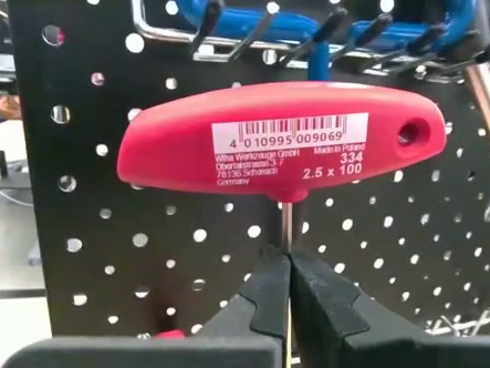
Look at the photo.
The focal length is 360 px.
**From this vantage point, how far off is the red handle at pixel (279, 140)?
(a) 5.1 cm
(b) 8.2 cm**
b

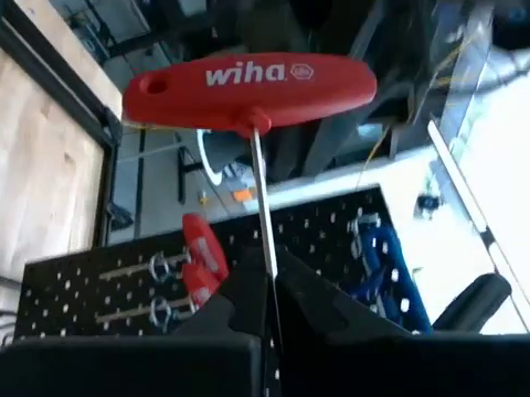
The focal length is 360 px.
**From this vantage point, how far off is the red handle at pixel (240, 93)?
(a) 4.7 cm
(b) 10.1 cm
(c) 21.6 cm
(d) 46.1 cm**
b

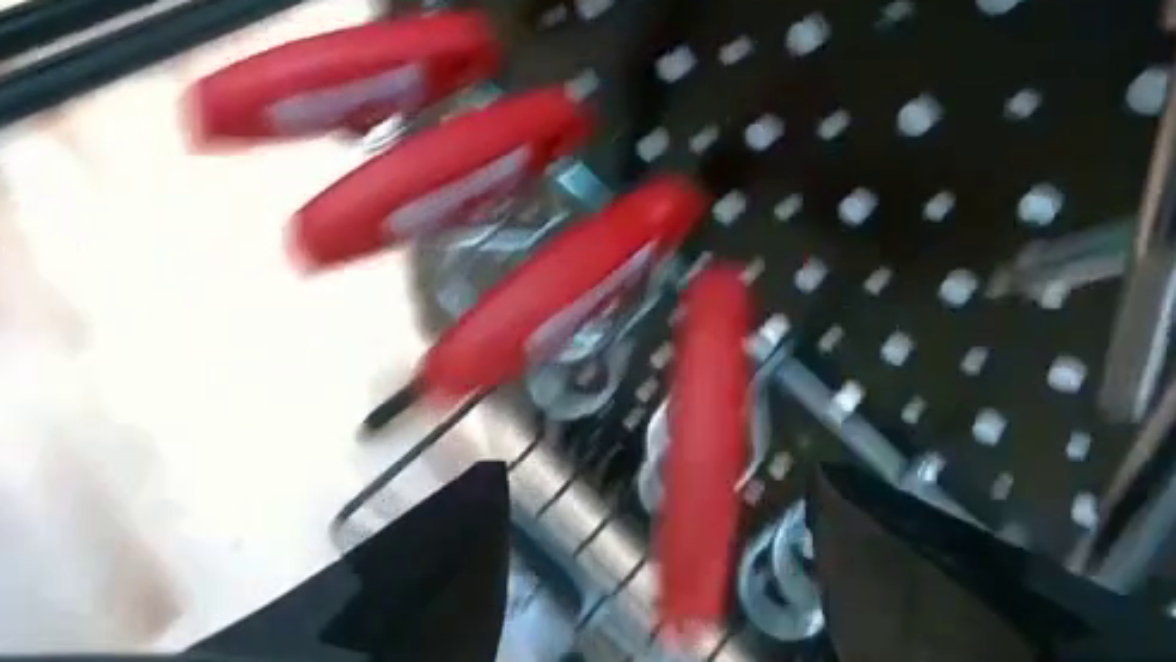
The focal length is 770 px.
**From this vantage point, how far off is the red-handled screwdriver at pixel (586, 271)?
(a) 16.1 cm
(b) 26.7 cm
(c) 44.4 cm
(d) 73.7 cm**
a

